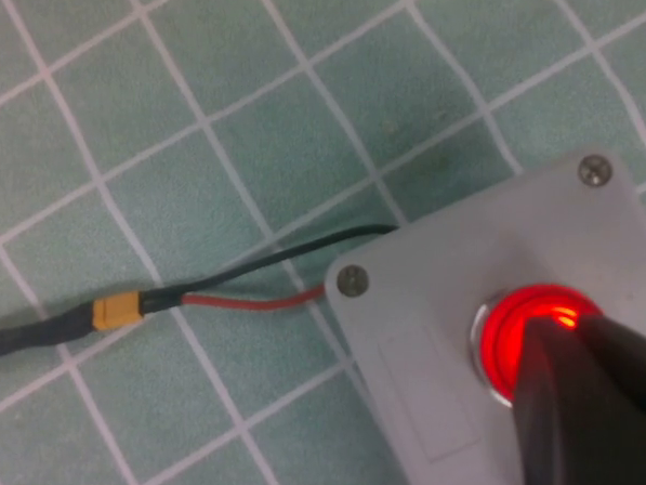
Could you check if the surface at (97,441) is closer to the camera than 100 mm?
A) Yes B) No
B
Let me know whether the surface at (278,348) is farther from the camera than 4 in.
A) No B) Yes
B
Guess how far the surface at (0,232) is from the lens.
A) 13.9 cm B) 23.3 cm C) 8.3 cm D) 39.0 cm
B
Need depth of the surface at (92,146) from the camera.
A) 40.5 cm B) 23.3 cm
B
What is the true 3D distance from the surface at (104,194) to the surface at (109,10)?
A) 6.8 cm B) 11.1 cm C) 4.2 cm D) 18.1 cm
A
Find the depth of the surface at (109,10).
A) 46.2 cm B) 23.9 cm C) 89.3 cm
B
